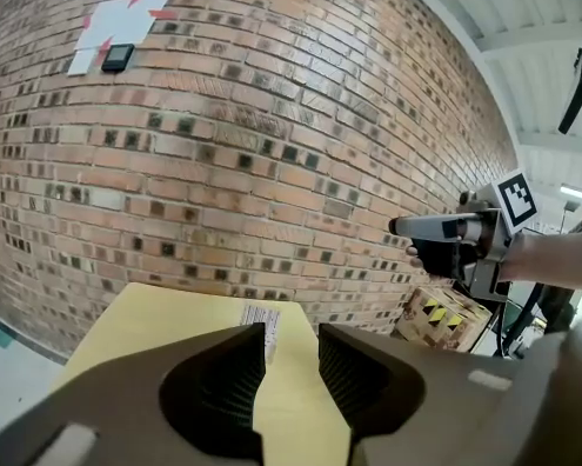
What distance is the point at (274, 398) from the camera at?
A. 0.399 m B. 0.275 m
B
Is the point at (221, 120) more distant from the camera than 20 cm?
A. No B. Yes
B
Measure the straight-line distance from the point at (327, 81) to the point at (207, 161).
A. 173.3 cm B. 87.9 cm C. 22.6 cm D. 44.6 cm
D
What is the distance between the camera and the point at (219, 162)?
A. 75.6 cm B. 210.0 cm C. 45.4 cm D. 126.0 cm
C
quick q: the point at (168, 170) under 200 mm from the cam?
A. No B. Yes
A
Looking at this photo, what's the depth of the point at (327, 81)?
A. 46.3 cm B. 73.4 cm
A
